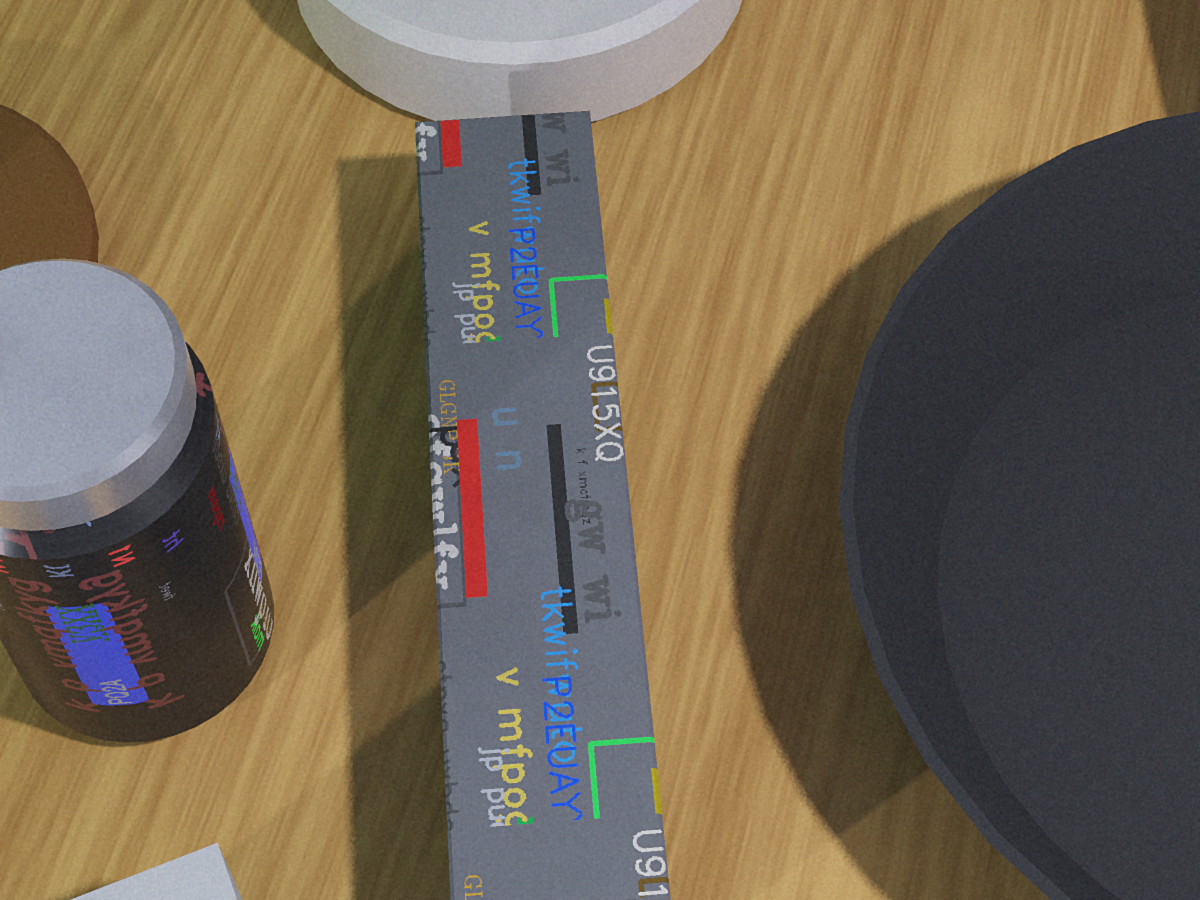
Measured in 3D, the distance from the jar seen at column 119, row 511 to the spot at pixel column 1029, row 495 is 22.5 cm.
The spot at pixel column 17, row 677 and the spot at pixel column 714, row 822 sit about 16.7 cm from each other.
In the comparison between the spot at pixel column 514, row 128 and the jar seen at column 119, row 511, the closer to the camera is the jar seen at column 119, row 511.
The depth of the spot at pixel column 1180, row 787 is 47.5 cm.
Seen from the camera, the spot at pixel column 17, row 677 lies at a depth of 49.5 cm.
From where the picture was taken, the spot at pixel column 932, row 435 is about 50.8 cm away.
The spot at pixel column 966, row 734 lies at roughly 47.2 cm from the camera.
